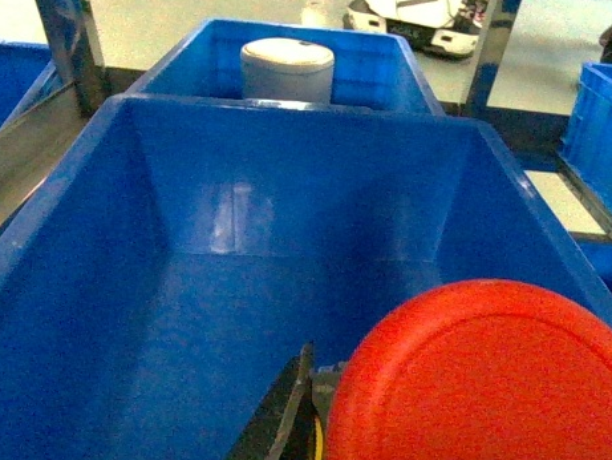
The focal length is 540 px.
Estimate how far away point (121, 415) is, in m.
0.414
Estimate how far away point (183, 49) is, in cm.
71.1
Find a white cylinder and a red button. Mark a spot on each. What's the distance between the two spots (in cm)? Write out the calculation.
White cylinder: pixel (288, 68), depth ≈ 80.0 cm
Red button: pixel (503, 439), depth ≈ 6.0 cm
Gap in the image plane ≈ 32.8 cm
Depth gap = 80.0 - 6.0 = 74.0 cm
Distance = √(gap in the image plane² + depth gap²) = √(32.8² + 74.0²) = 80.9 cm
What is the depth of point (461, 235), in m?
0.538
